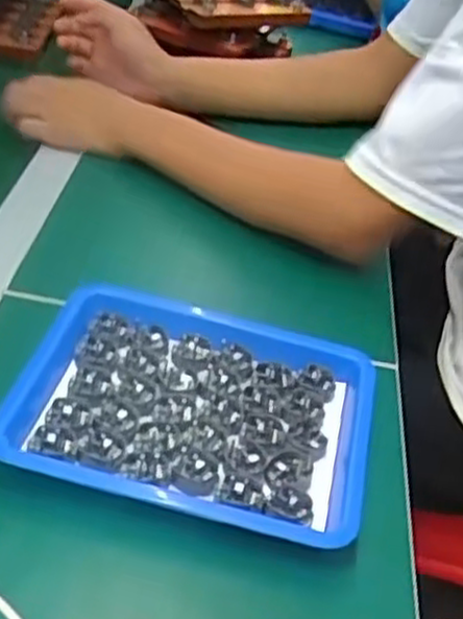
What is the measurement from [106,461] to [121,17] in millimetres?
521

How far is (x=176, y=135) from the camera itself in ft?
2.30

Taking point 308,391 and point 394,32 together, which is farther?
point 394,32

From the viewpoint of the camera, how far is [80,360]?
0.53m

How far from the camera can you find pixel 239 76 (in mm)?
837

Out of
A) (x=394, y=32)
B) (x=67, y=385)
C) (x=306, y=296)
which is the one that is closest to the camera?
(x=67, y=385)

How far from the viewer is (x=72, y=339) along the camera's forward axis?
1.799 ft

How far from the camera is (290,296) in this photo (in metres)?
0.71

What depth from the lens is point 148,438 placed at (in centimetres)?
48.4

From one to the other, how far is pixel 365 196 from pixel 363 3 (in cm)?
73.5

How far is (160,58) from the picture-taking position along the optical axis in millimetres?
826

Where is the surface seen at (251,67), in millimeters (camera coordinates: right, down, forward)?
(21, -249, 827)

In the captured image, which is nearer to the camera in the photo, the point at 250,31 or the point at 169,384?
the point at 169,384

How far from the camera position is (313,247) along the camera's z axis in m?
0.69

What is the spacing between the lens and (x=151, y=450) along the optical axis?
0.48 meters

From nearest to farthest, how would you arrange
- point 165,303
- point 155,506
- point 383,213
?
point 155,506 → point 165,303 → point 383,213

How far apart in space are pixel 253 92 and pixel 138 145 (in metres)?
0.20

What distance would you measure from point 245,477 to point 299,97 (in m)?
0.52

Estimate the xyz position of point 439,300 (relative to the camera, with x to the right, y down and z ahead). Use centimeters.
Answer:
(21.0, -0.9, 80.2)

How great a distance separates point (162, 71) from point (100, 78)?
0.07 meters

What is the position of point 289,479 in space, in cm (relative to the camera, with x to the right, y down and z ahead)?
(3.5, 10.2, 47.6)

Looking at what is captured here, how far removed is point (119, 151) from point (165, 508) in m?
0.40

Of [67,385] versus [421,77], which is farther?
[421,77]
